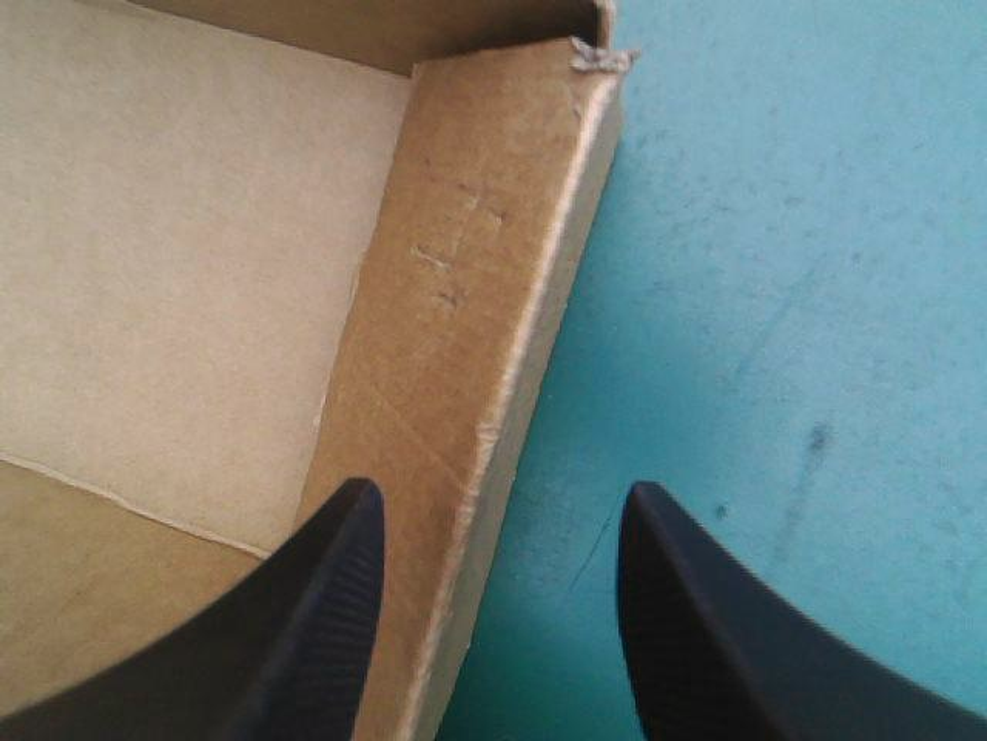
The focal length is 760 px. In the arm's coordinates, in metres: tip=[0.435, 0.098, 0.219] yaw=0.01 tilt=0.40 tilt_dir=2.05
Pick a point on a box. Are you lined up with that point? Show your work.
Box: pixel (296, 219)
Where the gripper would land: (569, 427)
Gap right in the image ≈ -0.097 m
Gap up in the image ≈ 0.069 m
Image right, in the arm's axes = (cos(yaw), sin(yaw)) = (cos(0.01), sin(0.01)) = (1.000, 0.010)
Image up, in the arm's axes = (-sin(yaw), cos(yaw)) = (-0.010, 1.000)
Move = gap right × image right + gap up × image up = -0.097 × (1.000, 0.010) + 0.069 × (-0.010, 1.000) = (-0.098, 0.068) m
Goal = tip + move = (0.435, 0.098) + (-0.098, 0.068) = (0.337, 0.166) m
Distance to move = √((-0.098)² + 0.068²) = 0.119 m
Lined up (within 0.02 m)? 0.119 ≥ 0.02, so no
